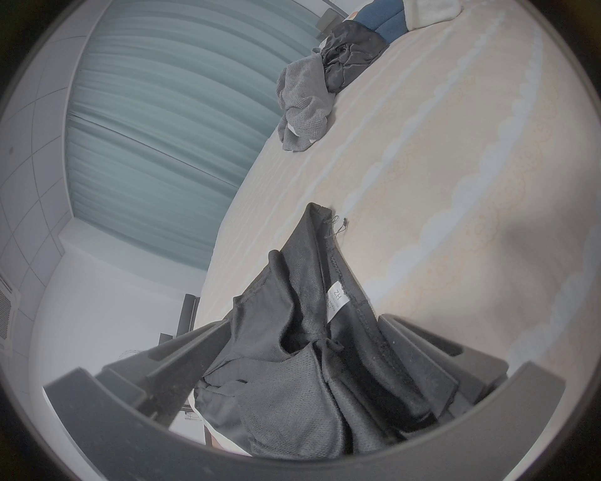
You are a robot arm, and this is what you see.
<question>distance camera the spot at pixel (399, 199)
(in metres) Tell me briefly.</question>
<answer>Maybe 0.10 m.</answer>
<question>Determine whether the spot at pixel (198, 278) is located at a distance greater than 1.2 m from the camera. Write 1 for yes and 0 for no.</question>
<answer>1</answer>
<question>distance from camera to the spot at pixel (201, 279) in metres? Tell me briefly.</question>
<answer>About 2.24 m.</answer>
